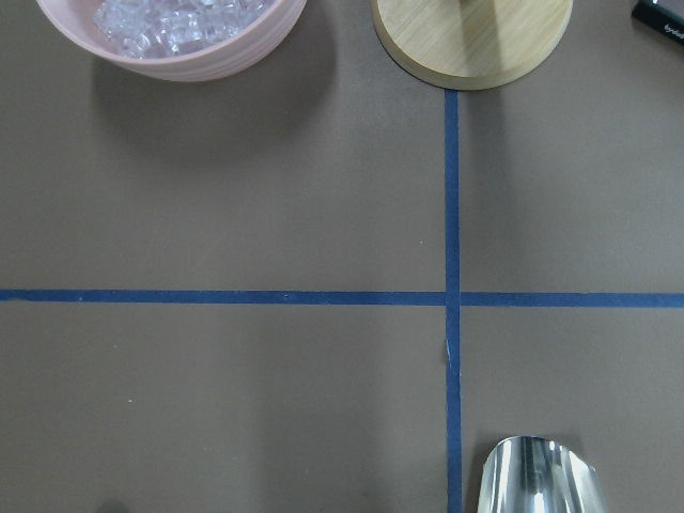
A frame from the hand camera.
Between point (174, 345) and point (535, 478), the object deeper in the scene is point (174, 345).
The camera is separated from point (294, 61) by 39.2 centimetres.
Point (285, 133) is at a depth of 38.6 centimetres.
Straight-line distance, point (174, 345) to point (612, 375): 31.7 centimetres.
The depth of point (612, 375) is 34.0 centimetres.
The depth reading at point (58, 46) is 41.8 centimetres.
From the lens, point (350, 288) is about 36.7 centimetres away.
